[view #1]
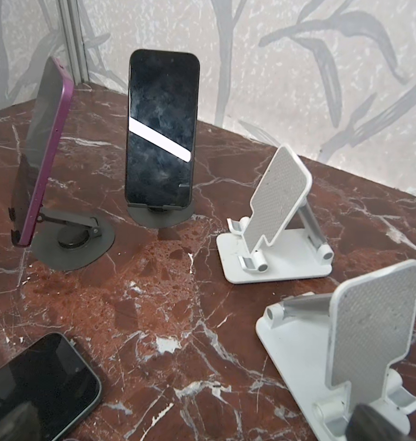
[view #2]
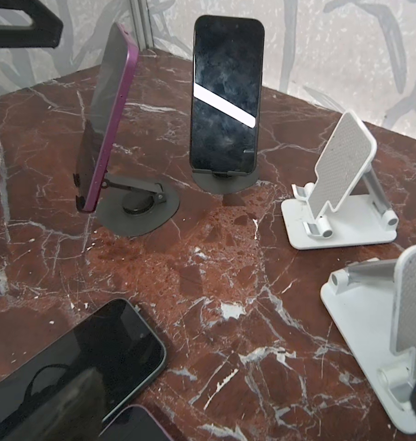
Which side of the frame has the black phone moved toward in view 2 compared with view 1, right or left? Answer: right
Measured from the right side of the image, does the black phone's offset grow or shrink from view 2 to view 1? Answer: grow
